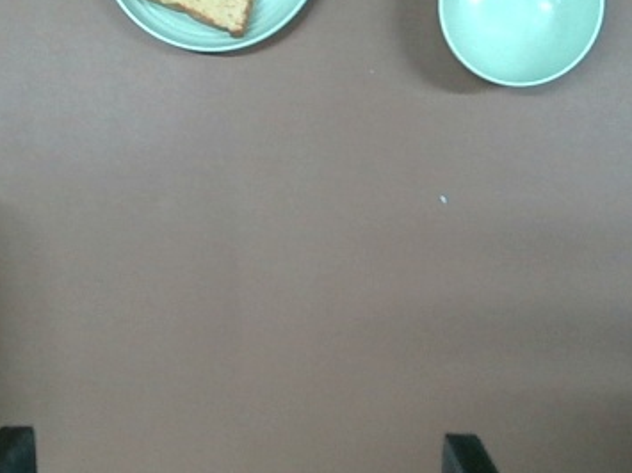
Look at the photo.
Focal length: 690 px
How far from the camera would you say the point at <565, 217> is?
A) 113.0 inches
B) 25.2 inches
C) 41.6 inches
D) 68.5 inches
B) 25.2 inches

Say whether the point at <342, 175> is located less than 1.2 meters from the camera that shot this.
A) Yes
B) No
A) Yes

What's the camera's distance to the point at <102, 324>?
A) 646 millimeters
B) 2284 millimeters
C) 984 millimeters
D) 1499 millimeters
A) 646 millimeters

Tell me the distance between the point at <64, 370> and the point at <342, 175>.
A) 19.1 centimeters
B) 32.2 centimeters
B) 32.2 centimeters

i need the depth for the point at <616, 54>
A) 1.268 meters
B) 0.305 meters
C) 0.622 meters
C) 0.622 meters

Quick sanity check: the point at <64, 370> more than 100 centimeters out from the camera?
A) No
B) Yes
A) No

